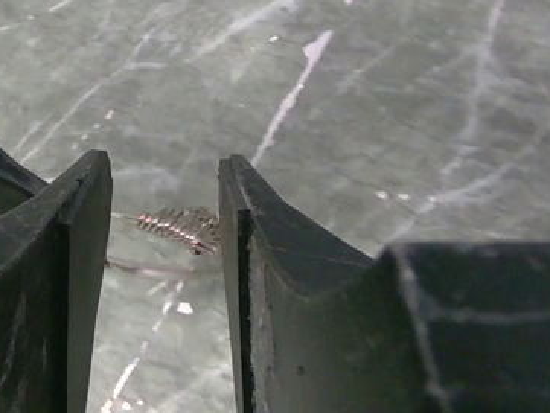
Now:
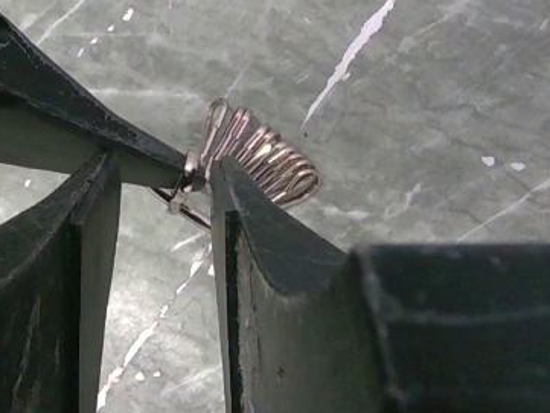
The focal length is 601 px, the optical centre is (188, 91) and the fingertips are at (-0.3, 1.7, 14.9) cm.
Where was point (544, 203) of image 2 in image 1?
[426, 222]
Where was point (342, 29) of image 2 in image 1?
[266, 108]
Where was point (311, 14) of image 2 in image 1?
[243, 99]
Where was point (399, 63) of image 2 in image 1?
[310, 128]
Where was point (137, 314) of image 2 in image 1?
[122, 352]
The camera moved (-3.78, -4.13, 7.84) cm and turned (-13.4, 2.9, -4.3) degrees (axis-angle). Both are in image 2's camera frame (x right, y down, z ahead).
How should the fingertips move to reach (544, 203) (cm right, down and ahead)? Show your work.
Match in image 1: (426, 222)
Lens distortion: small
Without the rotation = (426, 222) rotated by (13.4, -2.9, 4.3) degrees = (381, 94)
Parallax in x = 381 − 544 = -163 px
Pixels from centre = 381 − 188 = 193 px
Depth = (focal length × move right − pixels from centre × move ahead) / parallax = (601 × (-3.78) − 193 × 7.84) / (-163) = (-2271.78 − 1513.12) / (-163) = -3784.9 / (-163) = 23.2 cm
Right of the camera ≈ 13.9 cm
Down from the camera ≈ 4.4 cm
Offset = (right, down, depth) − fingertips = (13.9, 4.4, 23.2) − (-0.3, 1.7, 14.9) = (14.2, 2.7, 8.3) cm
Between the fingers? no
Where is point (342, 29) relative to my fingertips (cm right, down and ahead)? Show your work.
Match in image 1: (266, 108)
Lens distortion: small
Without the rotation = (266, 108) rotated by (13.4, -2.9, 4.3) degrees = (240, -29)
Parallax in x = 240 − 342 = -102 px
Pixels from centre = 240 − 188 = 52 px
Depth = (focal length × move right − pixels from centre × move ahead) / parallax = (601 × (-3.78) − 52 × 7.84) / (-102) = (-2271.78 − 407.68) / (-102) = -2679.46 / (-102) = 26.3 cm
Right of the camera = (x − centre x) × depth / focal length = (342 − 188) × 26.3 / 601 = 6.7 cm
Down from the camera = (y − centre y) × depth / focal length = (29 − 91) × 26.3 / 601 = -2.7 cm
Offset = (right, down, depth) − fingertips = (6.7, -2.7, 26.3) − (-0.3, 1.7, 14.9) = (7.0, -4.4, 11.4) cm
Between the fingers? no
